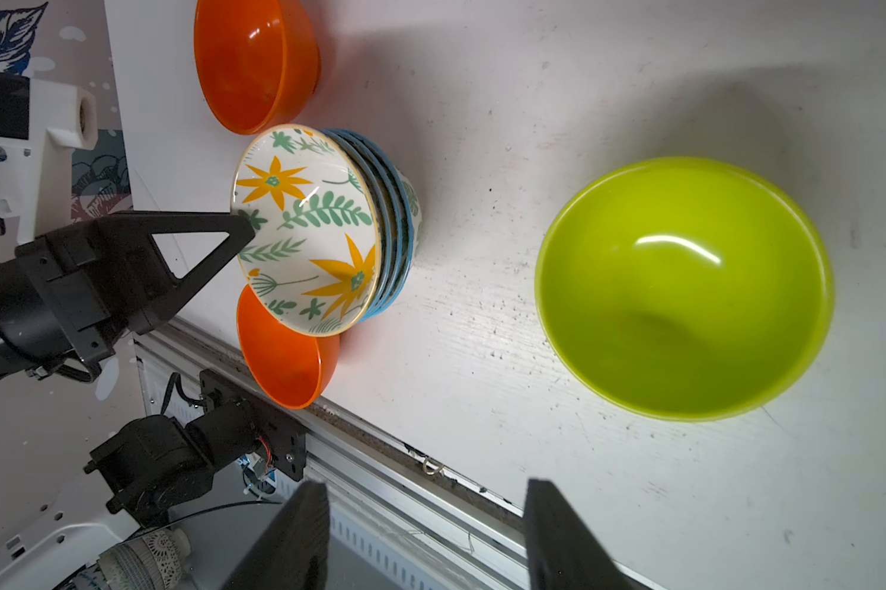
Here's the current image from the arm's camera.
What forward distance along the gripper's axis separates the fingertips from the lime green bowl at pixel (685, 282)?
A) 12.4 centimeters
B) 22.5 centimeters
A
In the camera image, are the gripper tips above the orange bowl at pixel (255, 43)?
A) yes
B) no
B
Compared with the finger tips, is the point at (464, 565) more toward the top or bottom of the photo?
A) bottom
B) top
A
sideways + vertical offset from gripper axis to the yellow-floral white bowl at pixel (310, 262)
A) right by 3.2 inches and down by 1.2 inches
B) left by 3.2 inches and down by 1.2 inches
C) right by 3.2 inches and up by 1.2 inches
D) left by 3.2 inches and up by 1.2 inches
B
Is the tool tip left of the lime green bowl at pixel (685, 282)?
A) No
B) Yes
B
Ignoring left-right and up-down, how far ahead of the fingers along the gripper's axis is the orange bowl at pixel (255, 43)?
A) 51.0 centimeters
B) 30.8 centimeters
B
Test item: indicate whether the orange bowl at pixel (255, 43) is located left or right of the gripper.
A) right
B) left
B
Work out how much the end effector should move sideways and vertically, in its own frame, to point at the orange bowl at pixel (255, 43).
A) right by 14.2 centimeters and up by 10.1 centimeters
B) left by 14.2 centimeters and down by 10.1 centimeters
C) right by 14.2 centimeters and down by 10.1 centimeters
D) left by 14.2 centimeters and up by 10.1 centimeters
D
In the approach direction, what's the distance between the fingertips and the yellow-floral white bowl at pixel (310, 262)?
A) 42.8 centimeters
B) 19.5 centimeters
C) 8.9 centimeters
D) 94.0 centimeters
B
